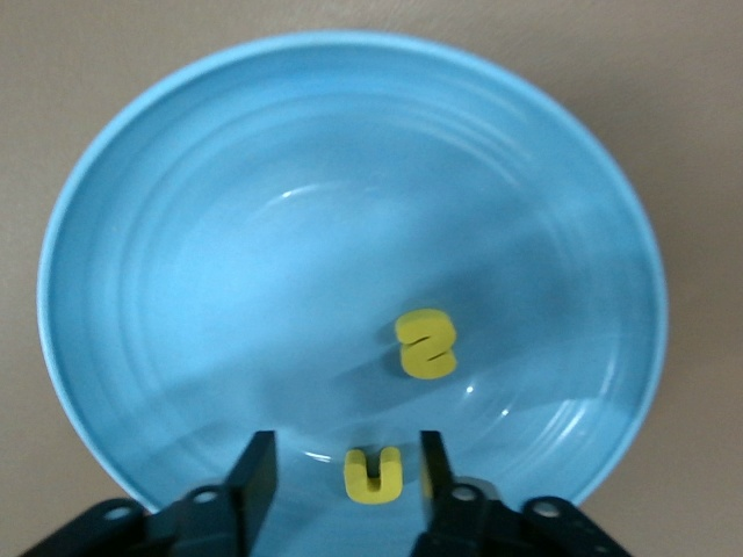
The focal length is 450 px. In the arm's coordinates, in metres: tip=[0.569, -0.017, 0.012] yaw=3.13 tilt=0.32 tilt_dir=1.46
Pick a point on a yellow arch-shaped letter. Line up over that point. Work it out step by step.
Yellow arch-shaped letter: pixel (374, 475)
Where the gripper would land: (349, 431)
Error right in the image ≈ 0.009 m
Error up in the image ≈ -0.022 m
Image right, in the arm's axes = (cos(yaw), sin(yaw)) = (cos(3.13), sin(3.13)) = (-1.000, 0.012)
Image up, in the arm's axes = (-sin(yaw), cos(yaw)) = (-0.012, -1.000)
Move = error right × image right + error up × image up = 0.009 × (-1.000, 0.012) + (-0.022) × (-0.012, -1.000) = (-0.009, 0.022) m
Goal = tip + move = (0.569, -0.017) + (-0.009, 0.022) = (0.560, 0.005) m
Length of the move = √((-0.009)² + 0.022²) = 0.024 m
Already lined up (within 0.02 m)? 0.024 ≥ 0.02, so no
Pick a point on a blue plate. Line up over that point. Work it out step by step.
Blue plate: pixel (175, 232)
Where the gripper would land: (349, 431)
Error right in the image ≈ -0.053 m
Error up in the image ≈ 0.081 m
Image right, in the arm's axes = (cos(yaw), sin(yaw)) = (cos(3.13), sin(3.13)) = (-1.000, 0.012)
Image up, in the arm's axes = (-sin(yaw), cos(yaw)) = (-0.012, -1.000)
Move = error right × image right + error up × image up = -0.053 × (-1.000, 0.012) + 0.081 × (-0.012, -1.000) = (0.052, -0.082) m
Goal = tip + move = (0.569, -0.017) + (0.052, -0.082) = (0.621, -0.099) m
Length of the move = √(0.052² + (-0.082)²) = 0.097 m
Already lined up (within 0.02 m)? 0.097 ≥ 0.02, so no
